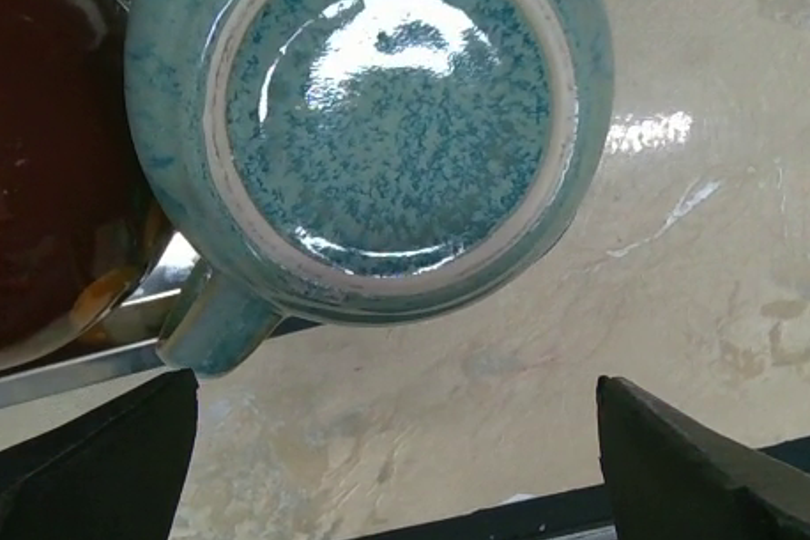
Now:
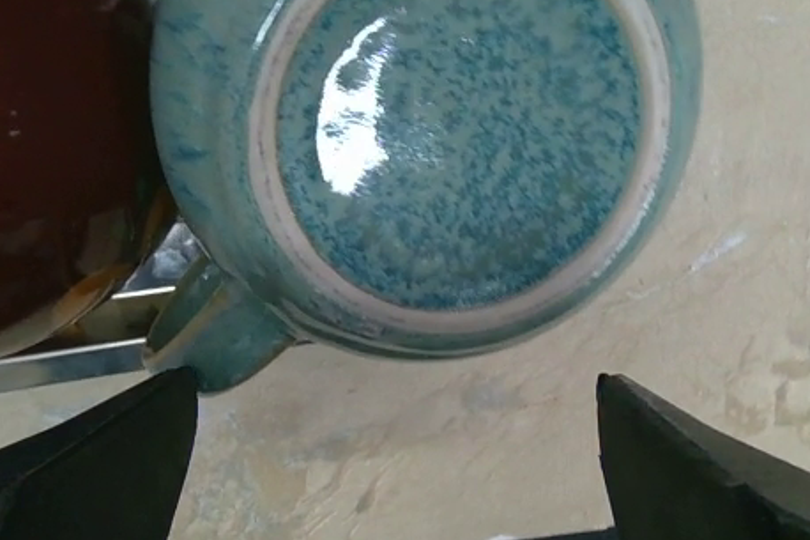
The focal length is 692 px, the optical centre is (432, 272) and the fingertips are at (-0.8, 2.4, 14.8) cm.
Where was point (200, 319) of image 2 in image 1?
[196, 307]
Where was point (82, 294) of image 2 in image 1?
[97, 296]
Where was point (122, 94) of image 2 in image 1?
[109, 119]
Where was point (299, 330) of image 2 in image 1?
[281, 306]
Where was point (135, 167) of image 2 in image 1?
[129, 180]
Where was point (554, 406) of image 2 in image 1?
[553, 366]
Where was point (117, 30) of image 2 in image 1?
[99, 65]
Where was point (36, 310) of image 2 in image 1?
[59, 315]
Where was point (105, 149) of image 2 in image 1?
[99, 168]
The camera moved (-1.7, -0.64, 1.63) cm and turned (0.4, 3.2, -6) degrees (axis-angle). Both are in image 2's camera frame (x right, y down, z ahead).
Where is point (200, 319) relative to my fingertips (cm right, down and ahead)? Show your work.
In image 1: (196, 307)
Lens distortion: small
Corrected for the turn = (196, 307) rotated by (-0.4, -3.2, 6) degrees = (149, 285)
Disparity in x = 149 - 200 = -51 px
Pixels from centre = 149 - 432 = -283 px
Depth = (focal length * move right - pixels from centre * move ahead) / disparity = (692 * (-1.7) - (-283) * 1.63) / (-51) = (-1176.4 - (-461.29)) / (-51) = -715.11 / (-51) = 14.0 cm
Right of the camera = (x - centre x) * depth / focal length = (200 - 432) * 14.0 / 692 = -4.7 cm
Down from the camera = (y - centre y) * depth / focal length = (319 - 272) * 14.0 / 692 = 1.0 cm
Offset = (right, down, depth) - fingertips = (-4.7, 1.0, 14.0) - (-0.8, 2.4, 14.8) = (-3.9, -1.4, -0.8) cm
Between the fingers? maybe
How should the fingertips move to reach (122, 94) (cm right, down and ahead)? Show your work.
In image 1: (109, 119)
Lens distortion: small
Corrected for the turn = (109, 119) rotated by (-0.4, -3.2, 6) degrees = (80, 84)
Disparity in x = 80 - 122 = -42 px
Pixels from centre = 80 - 432 = -352 px
Depth = (focal length * move right - pixels from centre * move ahead) / disparity = (692 * (-1.7) - (-352) * 1.63) / (-42) = (-1176.4 - (-573.76)) / (-42) = -602.64 / (-42) = 14.3 cm
Right of the camera = (x - centre x) * depth / focal length = (122 - 432) * 14.3 / 692 = -6.4 cm
Down from the camera = (y - centre y) * depth / focal length = (94 - 272) * 14.3 / 692 = -3.7 cm
Offset = (right, down, depth) - fingertips = (-6.4, -3.7, 14.3) - (-0.8, 2.4, 14.8) = (-5.6, -6.1, -0.5) cm
Between the fingers? no
